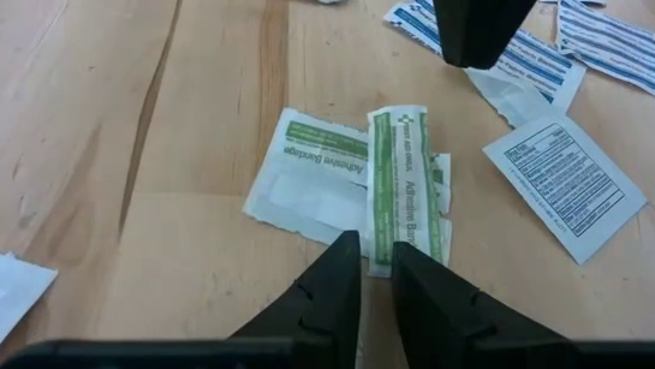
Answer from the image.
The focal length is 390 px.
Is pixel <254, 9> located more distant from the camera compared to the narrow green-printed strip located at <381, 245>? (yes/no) yes
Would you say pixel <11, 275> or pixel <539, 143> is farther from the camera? pixel <539, 143>
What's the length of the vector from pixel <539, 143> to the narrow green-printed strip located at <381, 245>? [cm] 8.1 centimetres
